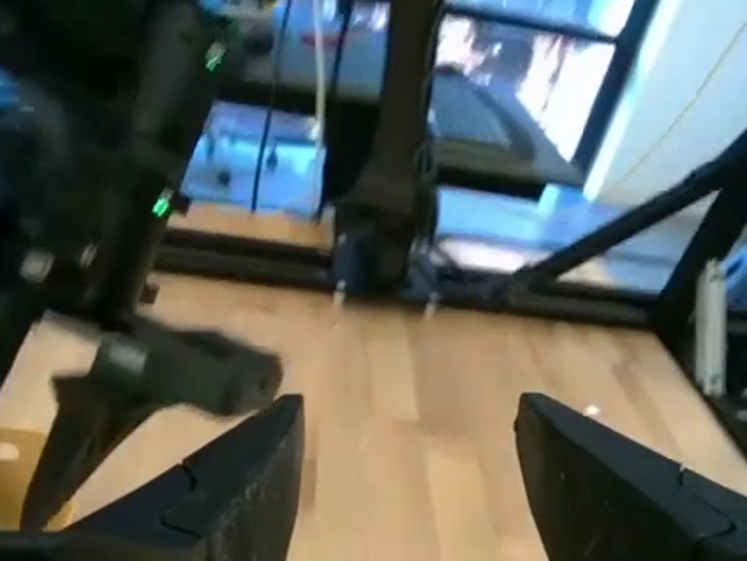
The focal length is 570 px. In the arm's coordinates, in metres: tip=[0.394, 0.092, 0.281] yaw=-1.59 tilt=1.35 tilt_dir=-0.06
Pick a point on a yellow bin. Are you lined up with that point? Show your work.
Yellow bin: pixel (7, 448)
Going straight down, the gripper lands: below the image
Gap right in the image: about -0.197 m
Gap up in the image: about 0.166 m
Image right, in the arm's axes = (cos(yaw), sin(yaw)) = (cos(-1.59), sin(-1.59)) = (-0.019, -1.000)
Image up, in the arm's axes = (-sin(yaw), cos(yaw)) = (1.000, -0.019)
Move = gap right * image right + gap up * image up = -0.197 * (-0.019, -1.000) + 0.166 * (1.000, -0.019) = (0.170, 0.194) m
Target = tip + move = (0.394, 0.092) + (0.170, 0.194) = (0.564, 0.286) m
Distance to move = sqrt(0.170^2 + 0.194^2) = 0.258 m
Lined up (within 0.02 m)? 0.258 >= 0.02, so no
